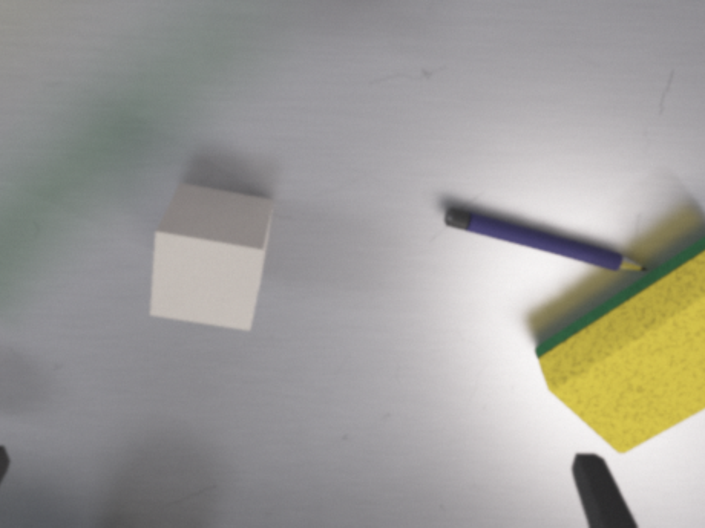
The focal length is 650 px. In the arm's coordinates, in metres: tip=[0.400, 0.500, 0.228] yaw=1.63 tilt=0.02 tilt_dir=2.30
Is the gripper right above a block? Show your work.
Block: at (210, 256)
Spot straight below the gripper: (322, 137)
Offset right in the image ≈ -0.037 m
Offset up in the image ≈ -0.028 m
Image right, in the arm's axes = (cos(yaw), sin(yaw)) = (cos(1.63), sin(1.63)) = (-0.059, 0.998)
Image up, in the arm's axes = (-sin(yaw), cos(yaw)) = (-0.998, -0.059)
Move = offset right × image right + offset up × image up = -0.037 × (-0.059, 0.998) + (-0.028) × (-0.998, -0.059) = (0.030, -0.035) m
Target = tip + move = (0.400, 0.500) + (0.030, -0.035) = (0.430, 0.465) m
Distance to move = √(0.030² + (-0.035)²) = 0.046 m
Lined up (within 0.02 m)? 0.046 ≥ 0.02, so no
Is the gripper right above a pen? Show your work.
Pen: at (538, 241)
Spot straight below the gripper: (322, 137)
Offset right in the image ≈ 0.082 m
Offset up in the image ≈ -0.039 m
Image right, in the arm's axes = (cos(yaw), sin(yaw)) = (cos(1.63), sin(1.63)) = (-0.059, 0.998)
Image up, in the arm's axes = (-sin(yaw), cos(yaw)) = (-0.998, -0.059)
Move = offset right × image right + offset up × image up = 0.082 × (-0.059, 0.998) + (-0.039) × (-0.998, -0.059) = (0.034, 0.084) m
Target = tip + move = (0.400, 0.500) + (0.034, 0.084) = (0.434, 0.584) m
Distance to move = √(0.034² + 0.084²) = 0.091 m
Lined up (within 0.02 m)? 0.091 ≥ 0.02, so no
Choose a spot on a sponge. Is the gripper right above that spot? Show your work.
Sponge: at (659, 346)
Spot straight below the gripper: (322, 137)
Offset right in the image ≈ 0.131 m
Offset up in the image ≈ -0.075 m
Image right, in the arm's axes = (cos(yaw), sin(yaw)) = (cos(1.63), sin(1.63)) = (-0.059, 0.998)
Image up, in the arm's axes = (-sin(yaw), cos(yaw)) = (-0.998, -0.059)
Move = offset right × image right + offset up × image up = 0.131 × (-0.059, 0.998) + (-0.075) × (-0.998, -0.059) = (0.067, 0.135) m
Target = tip + move = (0.400, 0.500) + (0.067, 0.135) = (0.467, 0.635) m
Distance to move = √(0.067² + 0.135²) = 0.151 m
Lined up (within 0.02 m)? 0.151 ≥ 0.02, so no
